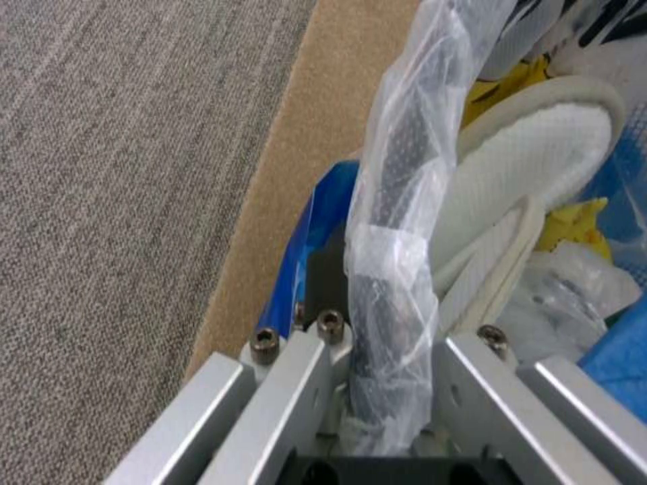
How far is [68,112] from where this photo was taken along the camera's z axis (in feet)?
1.246

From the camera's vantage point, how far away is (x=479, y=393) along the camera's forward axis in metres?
0.077

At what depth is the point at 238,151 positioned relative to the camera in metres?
0.420

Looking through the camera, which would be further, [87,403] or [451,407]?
[87,403]

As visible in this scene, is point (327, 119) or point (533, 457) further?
point (327, 119)

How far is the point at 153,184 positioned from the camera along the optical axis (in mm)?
383

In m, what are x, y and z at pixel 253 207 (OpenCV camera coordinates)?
(-0.084, -0.034, 0.403)

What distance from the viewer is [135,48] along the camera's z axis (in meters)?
0.418

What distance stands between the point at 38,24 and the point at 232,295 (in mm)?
342

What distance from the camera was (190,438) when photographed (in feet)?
0.219

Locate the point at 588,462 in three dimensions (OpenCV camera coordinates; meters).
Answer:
(0.050, 0.030, 0.060)

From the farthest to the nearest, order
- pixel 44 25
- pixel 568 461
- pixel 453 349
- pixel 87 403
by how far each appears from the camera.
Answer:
pixel 44 25 → pixel 87 403 → pixel 453 349 → pixel 568 461

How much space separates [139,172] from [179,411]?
0.370m

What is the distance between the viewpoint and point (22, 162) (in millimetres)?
353

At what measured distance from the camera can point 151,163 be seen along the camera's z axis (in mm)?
388

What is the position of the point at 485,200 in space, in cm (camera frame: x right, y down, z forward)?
(8.0, -1.6, 15.9)

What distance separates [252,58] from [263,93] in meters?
0.045

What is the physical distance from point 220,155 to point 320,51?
0.195 meters

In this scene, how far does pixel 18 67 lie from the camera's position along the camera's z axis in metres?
0.378

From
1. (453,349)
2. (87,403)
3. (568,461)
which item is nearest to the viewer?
(568,461)

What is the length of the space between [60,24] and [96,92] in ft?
0.277

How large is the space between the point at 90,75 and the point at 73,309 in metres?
0.218

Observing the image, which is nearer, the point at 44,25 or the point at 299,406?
the point at 299,406
